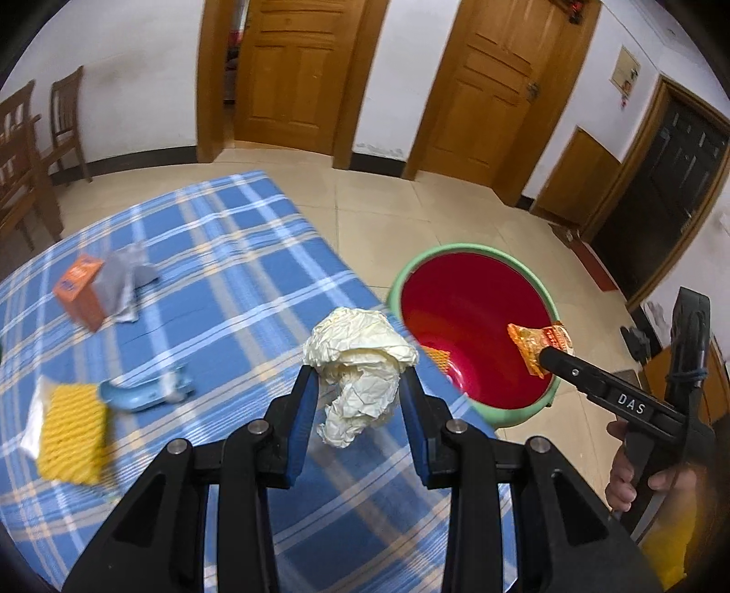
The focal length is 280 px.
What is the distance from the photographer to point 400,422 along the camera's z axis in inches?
7.15

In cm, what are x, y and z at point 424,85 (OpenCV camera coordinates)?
(35.6, -122.0, 120.8)

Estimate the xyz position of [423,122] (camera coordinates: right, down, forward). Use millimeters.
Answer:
(369, -1076, 1402)

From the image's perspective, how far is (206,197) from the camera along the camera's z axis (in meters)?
0.303

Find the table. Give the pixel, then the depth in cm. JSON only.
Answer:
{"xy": [255, 256], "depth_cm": 25.4}

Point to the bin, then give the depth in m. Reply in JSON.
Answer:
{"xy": [398, 283], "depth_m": 0.316}

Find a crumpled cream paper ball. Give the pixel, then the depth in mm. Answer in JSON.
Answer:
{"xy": [361, 359], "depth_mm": 111}

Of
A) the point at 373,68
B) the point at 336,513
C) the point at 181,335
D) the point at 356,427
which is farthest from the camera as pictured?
the point at 373,68

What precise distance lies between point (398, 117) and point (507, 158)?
103.3 centimetres

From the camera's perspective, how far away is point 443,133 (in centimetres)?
165.0

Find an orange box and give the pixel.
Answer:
(79, 293)

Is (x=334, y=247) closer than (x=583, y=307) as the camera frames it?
Yes

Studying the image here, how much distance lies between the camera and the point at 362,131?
1.436 meters

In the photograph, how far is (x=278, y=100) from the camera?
4.769ft

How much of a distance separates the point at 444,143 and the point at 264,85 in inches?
51.72

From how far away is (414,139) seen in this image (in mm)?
1498

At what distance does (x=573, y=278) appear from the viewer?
1.503 m

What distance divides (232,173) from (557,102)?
218.8 cm

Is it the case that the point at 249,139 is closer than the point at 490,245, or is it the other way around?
the point at 490,245

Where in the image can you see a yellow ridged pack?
(70, 439)

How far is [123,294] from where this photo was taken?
0.565 ft

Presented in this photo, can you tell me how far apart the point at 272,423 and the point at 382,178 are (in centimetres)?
177.9

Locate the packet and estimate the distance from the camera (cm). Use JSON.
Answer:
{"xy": [538, 340], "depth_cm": 19.2}
